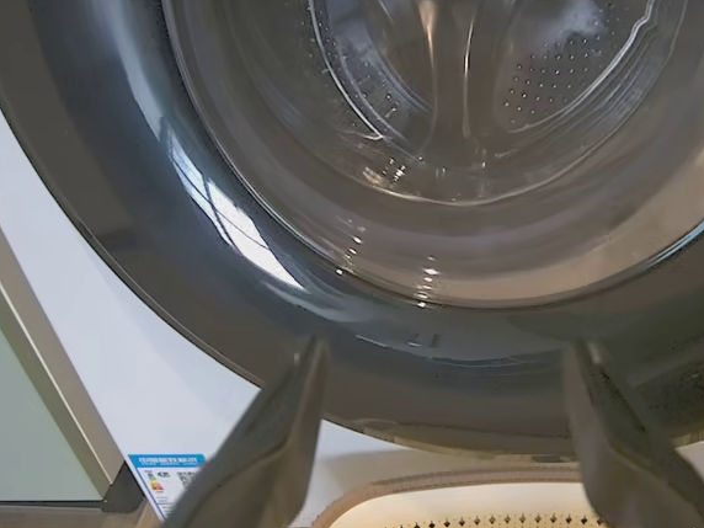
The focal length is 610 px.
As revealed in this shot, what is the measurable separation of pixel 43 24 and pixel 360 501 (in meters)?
0.363

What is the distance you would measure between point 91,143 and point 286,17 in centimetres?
12.1

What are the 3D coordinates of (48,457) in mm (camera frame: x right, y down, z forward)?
(-257, 167, 556)

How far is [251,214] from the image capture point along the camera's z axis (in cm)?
37.5

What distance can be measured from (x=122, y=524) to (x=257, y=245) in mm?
450

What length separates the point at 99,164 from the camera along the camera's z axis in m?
0.345

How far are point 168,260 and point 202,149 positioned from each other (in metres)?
0.069

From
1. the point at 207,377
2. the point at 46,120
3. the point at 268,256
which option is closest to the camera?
the point at 46,120

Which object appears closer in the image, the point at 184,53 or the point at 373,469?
the point at 184,53

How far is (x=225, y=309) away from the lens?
38.9 cm

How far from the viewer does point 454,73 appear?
33.4 cm

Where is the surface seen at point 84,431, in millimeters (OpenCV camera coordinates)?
(-220, 140, 538)

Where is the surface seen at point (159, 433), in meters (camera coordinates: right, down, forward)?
(-0.154, 0.139, 0.518)

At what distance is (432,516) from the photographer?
47.6 cm

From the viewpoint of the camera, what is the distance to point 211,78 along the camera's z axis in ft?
1.127

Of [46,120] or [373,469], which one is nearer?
[46,120]

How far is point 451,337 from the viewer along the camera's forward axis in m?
0.382

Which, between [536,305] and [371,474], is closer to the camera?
[536,305]

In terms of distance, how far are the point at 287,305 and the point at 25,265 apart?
0.181m

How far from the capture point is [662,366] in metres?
0.346

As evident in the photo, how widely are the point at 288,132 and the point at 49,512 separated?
1.860ft

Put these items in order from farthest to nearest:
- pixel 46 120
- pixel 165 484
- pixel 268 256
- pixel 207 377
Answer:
pixel 165 484 > pixel 207 377 > pixel 268 256 > pixel 46 120

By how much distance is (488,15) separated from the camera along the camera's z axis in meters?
0.313
